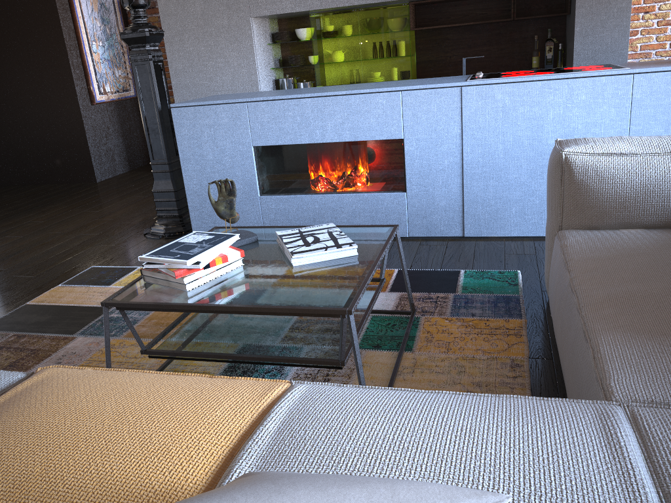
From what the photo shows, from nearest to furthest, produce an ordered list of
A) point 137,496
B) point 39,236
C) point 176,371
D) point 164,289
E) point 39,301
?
point 137,496 → point 164,289 → point 176,371 → point 39,301 → point 39,236

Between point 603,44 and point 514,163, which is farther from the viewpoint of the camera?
point 603,44

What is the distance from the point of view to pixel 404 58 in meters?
5.49

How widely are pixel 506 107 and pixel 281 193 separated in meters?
1.34

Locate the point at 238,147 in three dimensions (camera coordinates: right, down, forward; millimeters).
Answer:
(-567, -631, 3387)

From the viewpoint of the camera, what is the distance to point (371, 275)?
1725 mm

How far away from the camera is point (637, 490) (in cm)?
83

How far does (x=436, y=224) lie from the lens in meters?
3.24

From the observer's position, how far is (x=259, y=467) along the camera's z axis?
0.95 meters

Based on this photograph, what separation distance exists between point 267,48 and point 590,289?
4907mm

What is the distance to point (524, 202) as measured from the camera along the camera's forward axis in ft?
10.1

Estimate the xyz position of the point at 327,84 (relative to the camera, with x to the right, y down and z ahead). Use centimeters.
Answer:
(-8, -170, 577)

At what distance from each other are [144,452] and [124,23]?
21.1 ft

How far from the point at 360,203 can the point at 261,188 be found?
0.61 metres

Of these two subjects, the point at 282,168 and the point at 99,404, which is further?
the point at 282,168

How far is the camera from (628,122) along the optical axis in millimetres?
2818

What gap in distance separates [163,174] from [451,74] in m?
3.29

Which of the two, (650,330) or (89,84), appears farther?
(89,84)

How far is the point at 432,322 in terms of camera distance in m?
2.28

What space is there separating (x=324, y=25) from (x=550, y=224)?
4078 mm

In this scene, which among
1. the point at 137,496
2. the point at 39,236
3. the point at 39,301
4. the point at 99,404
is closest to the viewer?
the point at 137,496

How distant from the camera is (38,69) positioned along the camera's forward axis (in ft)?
18.7

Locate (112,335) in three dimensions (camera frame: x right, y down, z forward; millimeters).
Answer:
(-932, 336, 2427)
